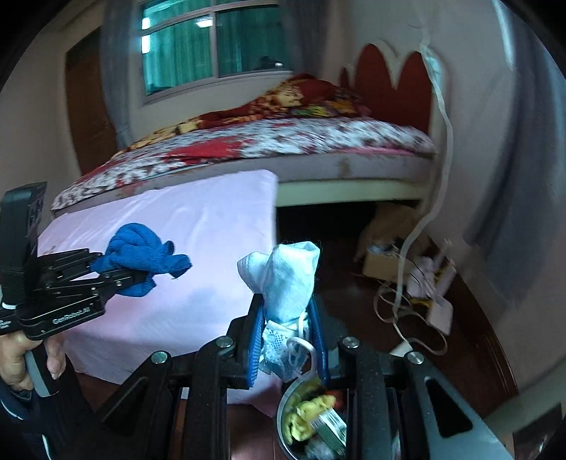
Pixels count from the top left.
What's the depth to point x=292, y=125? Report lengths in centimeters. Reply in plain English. In camera coordinates, point x=292, y=125 has a depth of 97.0cm.
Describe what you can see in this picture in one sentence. A black gripper holds a crumpled pale blue item above a round bin of rubbish, while another gripper on the left holds a dark blue crumpled cloth near a covered table, with a bed and a window behind.
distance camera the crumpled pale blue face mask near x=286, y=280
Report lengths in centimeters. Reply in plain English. The camera's distance to the crumpled pale blue face mask near x=286, y=280 comes out to 9.4cm.
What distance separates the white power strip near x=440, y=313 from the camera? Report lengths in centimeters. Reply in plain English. Measured from the camera, the white power strip near x=440, y=313 is 61.5cm away.
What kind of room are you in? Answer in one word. Bedroom
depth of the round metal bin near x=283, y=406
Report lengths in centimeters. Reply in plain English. The camera is separated from the round metal bin near x=283, y=406 by 30.6cm.
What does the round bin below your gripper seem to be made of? It seems to be made of shiny metal.
